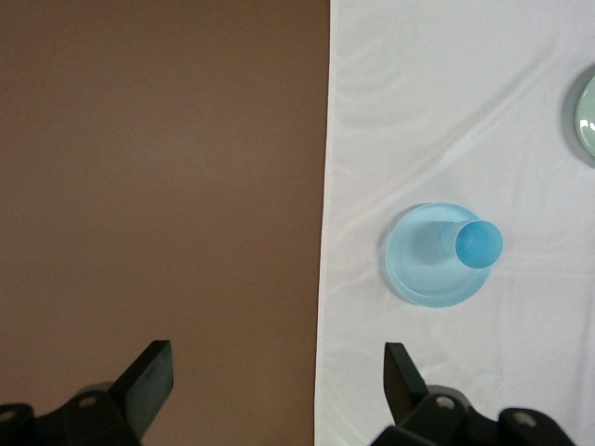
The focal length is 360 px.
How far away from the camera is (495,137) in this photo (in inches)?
23.81

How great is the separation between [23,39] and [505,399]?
1061 millimetres

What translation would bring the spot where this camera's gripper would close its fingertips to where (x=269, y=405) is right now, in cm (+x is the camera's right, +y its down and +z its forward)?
(-4.8, 27.4, 51.0)

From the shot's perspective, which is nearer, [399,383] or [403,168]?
[399,383]

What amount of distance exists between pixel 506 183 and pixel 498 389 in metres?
0.376

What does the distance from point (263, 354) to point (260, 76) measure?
19.39 inches

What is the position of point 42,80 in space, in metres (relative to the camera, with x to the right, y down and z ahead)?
(-0.446, -0.254, 0.617)

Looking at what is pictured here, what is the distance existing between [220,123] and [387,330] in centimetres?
46.9

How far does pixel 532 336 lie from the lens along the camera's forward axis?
64.2 cm

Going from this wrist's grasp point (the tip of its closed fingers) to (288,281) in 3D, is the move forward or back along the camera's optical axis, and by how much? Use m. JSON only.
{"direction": "forward", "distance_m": 0.481}

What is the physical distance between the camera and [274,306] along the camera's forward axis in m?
0.651

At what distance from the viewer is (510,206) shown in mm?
617

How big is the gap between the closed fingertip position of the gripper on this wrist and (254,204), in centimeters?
48.3

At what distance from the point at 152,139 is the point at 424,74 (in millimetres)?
477

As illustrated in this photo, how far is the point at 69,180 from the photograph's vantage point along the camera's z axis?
63.6 cm

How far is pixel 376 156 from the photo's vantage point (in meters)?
0.615

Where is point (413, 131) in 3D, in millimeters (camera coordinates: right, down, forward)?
(191, -162, 608)

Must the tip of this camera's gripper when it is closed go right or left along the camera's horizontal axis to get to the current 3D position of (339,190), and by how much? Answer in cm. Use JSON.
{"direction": "right", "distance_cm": 7.8}

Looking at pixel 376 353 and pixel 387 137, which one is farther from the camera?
pixel 376 353

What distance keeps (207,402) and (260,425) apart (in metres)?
0.109

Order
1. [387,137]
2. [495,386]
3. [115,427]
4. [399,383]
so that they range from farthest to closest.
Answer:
[495,386] → [387,137] → [399,383] → [115,427]

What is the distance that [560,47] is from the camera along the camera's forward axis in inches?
23.01

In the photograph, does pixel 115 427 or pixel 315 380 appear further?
pixel 315 380

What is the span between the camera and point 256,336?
65.9 cm

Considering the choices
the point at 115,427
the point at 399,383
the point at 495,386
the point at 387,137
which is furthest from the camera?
the point at 495,386

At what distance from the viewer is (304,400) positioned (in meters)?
0.671

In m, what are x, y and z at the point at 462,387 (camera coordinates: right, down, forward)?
(0.298, 0.296, 0.657)
